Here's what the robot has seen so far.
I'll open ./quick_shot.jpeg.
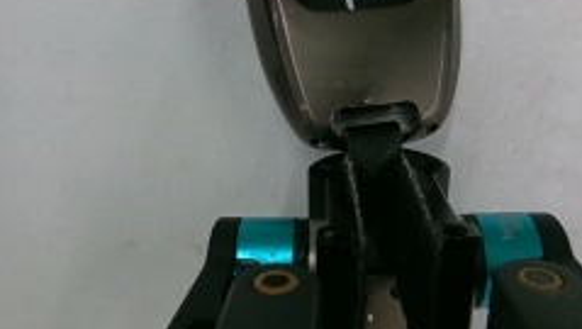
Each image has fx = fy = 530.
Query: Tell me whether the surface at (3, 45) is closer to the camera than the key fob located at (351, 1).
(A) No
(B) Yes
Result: (A)
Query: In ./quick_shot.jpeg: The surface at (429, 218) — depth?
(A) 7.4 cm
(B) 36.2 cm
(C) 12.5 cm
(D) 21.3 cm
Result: (A)
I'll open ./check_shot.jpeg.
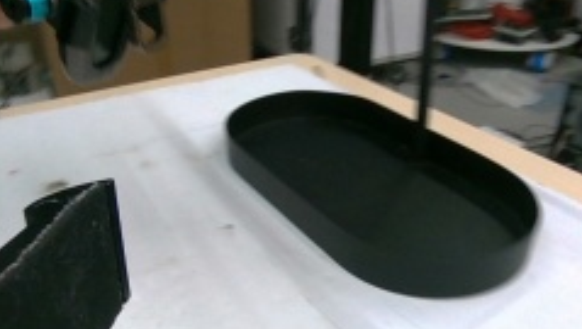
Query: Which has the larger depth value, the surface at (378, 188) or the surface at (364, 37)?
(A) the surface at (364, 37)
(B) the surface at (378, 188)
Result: (A)
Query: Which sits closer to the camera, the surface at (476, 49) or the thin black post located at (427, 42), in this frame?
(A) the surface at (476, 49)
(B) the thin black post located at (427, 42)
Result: (B)
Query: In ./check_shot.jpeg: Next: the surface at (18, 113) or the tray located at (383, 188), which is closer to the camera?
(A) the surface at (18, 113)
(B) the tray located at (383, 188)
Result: (B)
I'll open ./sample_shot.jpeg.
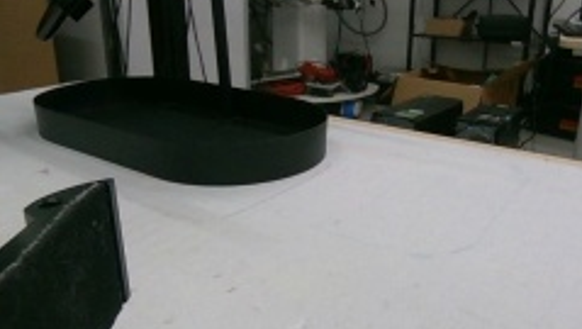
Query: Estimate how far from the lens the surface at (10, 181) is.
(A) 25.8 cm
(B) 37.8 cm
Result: (B)
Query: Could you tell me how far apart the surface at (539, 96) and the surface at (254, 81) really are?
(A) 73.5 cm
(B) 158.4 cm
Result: (B)
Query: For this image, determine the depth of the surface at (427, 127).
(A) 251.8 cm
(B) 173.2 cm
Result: (B)
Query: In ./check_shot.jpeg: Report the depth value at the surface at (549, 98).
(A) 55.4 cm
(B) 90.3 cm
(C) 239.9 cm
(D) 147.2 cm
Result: (C)
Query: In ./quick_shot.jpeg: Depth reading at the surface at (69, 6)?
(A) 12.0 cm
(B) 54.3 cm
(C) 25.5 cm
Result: (A)
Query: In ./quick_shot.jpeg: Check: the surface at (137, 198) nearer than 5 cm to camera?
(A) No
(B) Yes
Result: (A)
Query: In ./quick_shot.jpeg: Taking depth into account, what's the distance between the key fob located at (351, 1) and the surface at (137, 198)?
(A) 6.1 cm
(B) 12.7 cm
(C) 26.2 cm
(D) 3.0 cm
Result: (A)
